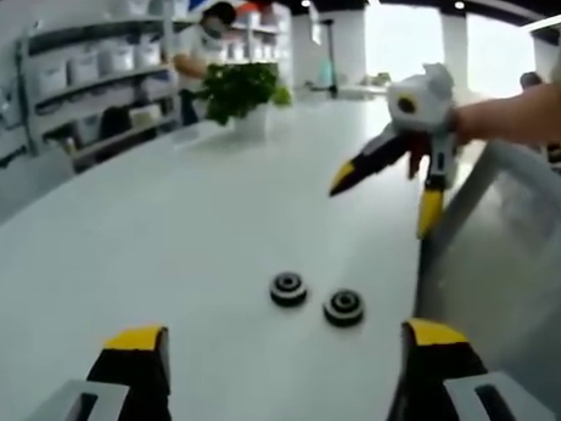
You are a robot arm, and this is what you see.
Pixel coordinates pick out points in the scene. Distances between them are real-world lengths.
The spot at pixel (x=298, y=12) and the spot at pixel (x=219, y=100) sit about 4.86 metres from each other.
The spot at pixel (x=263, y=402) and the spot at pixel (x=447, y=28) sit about 5.73 metres from each other.
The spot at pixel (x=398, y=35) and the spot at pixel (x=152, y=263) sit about 5.43 metres from each other.
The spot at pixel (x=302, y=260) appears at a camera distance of 0.35 metres.
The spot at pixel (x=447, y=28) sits 3.25 metres from the camera.
